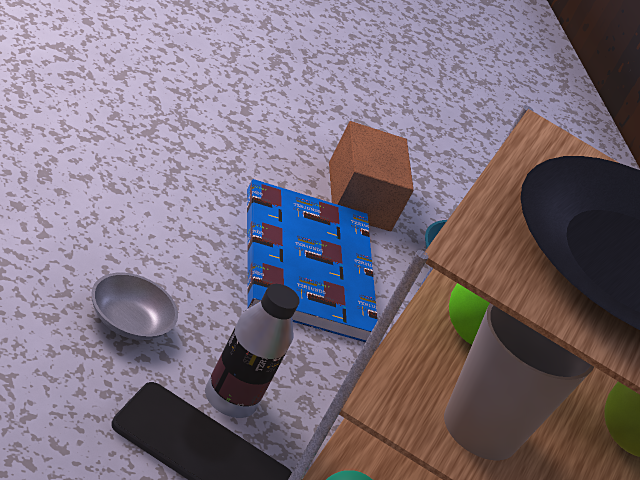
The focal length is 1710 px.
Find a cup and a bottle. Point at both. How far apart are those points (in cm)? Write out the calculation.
Cup: at (509, 387), depth ≈ 126.7 cm
Bottle: at (253, 353), depth ≈ 144.9 cm
Offset in the image plane ≈ 19.8 cm
Depth offset = 144.9 - 126.7 = 18.2 cm
Straight-line distance = √(offset in the image plane² + depth offset²) = √(19.8² + 18.2²) = 26.9 cm
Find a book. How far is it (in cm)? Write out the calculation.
Position in the image: (312, 258)
Edges: (247, 242), (373, 280)
Size in pixels = √((373 - 247)² + (280 - 242)²) = 132 px
Real size ≈ 13.3 cm
Depth = focal length × real size / size in pixels = 1710 × 13.3 / 132 = 172.3 cm
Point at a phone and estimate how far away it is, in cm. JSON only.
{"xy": [191, 439], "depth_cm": 144.1}
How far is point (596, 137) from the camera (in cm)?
214.4
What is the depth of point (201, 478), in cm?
141.1
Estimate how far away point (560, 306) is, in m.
1.228
